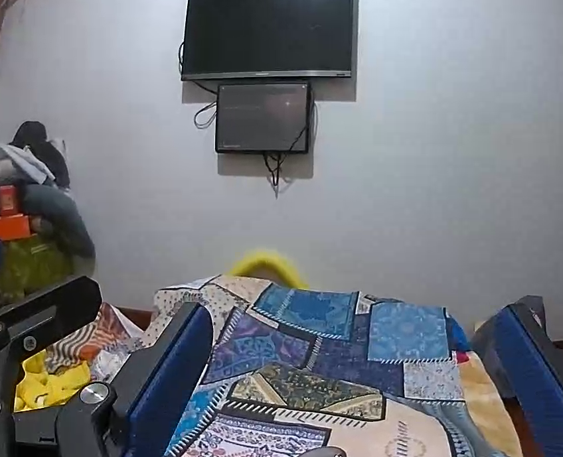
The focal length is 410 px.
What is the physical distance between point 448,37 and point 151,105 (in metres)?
1.345

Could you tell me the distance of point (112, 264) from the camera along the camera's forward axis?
6.331 feet

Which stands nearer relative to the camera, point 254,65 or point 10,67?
point 254,65

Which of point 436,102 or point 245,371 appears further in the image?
point 436,102

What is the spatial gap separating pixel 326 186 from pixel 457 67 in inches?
29.74

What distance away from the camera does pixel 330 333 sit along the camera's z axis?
100.0 cm

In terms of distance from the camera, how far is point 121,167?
6.026 ft

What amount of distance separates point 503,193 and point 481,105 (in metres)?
0.391

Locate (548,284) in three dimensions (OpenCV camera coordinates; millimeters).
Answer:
(1218, 283, 1596)

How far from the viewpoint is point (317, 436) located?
0.525 meters

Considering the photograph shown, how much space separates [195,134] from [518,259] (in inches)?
60.51

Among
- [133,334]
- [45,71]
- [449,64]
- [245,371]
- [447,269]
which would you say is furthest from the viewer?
[45,71]

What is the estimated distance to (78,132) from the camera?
1.850 m

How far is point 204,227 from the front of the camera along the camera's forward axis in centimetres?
181.3

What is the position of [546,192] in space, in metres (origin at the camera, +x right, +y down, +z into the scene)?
(1.151, -0.147, 1.527)

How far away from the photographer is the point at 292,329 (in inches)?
39.00

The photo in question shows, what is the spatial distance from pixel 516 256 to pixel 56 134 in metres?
2.315

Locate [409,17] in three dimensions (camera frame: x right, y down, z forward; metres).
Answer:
(0.514, -0.890, 1.503)

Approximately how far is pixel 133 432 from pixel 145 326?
1213 mm

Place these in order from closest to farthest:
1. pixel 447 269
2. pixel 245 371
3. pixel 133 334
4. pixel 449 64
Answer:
pixel 245 371 → pixel 133 334 → pixel 449 64 → pixel 447 269

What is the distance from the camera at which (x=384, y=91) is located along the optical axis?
1.579 metres

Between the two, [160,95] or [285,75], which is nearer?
[285,75]

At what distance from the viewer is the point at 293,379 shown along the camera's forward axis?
64.8cm
